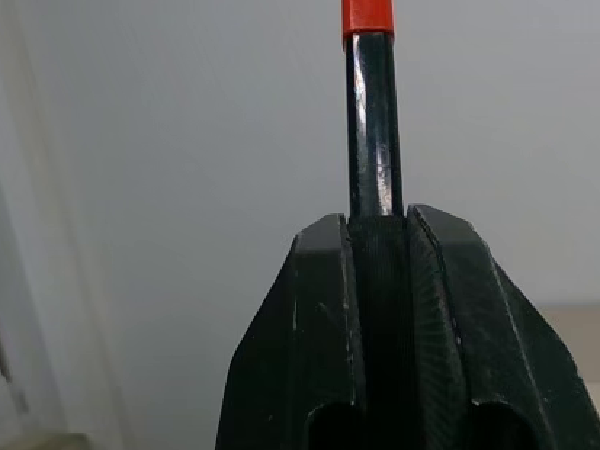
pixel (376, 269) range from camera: 4 inches.
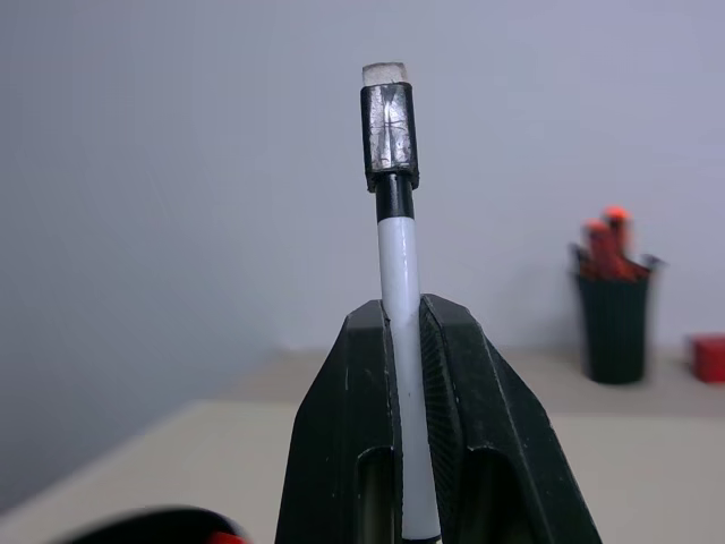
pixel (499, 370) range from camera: 3 inches.
